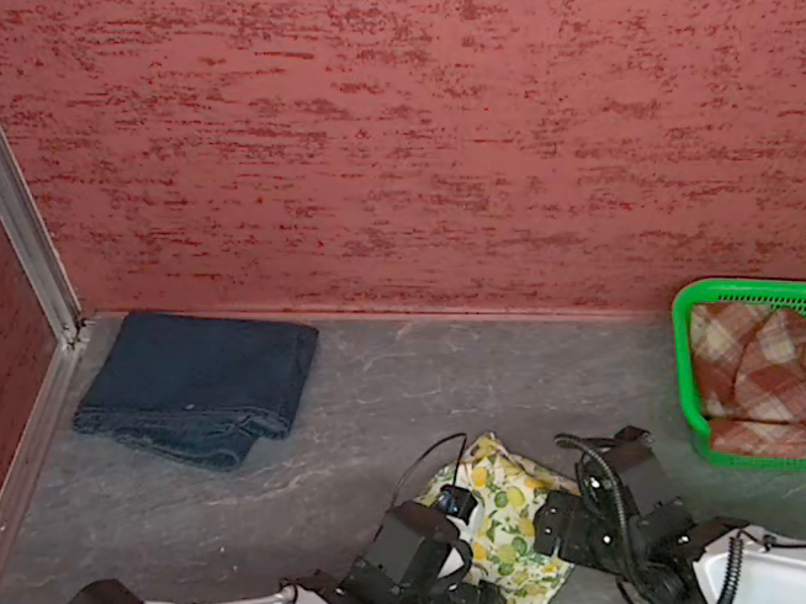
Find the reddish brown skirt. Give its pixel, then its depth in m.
(768, 383), 1.112 m
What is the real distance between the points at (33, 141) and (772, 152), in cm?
87.8
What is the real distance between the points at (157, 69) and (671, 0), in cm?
55.6
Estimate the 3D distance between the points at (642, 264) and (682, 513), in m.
0.515
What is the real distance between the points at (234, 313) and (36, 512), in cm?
36.8
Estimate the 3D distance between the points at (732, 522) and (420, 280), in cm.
62.9
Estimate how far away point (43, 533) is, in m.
1.021
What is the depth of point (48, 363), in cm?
124.1
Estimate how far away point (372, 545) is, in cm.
75.3
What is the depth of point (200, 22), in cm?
94.2
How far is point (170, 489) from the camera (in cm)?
106.0
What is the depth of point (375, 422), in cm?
113.2
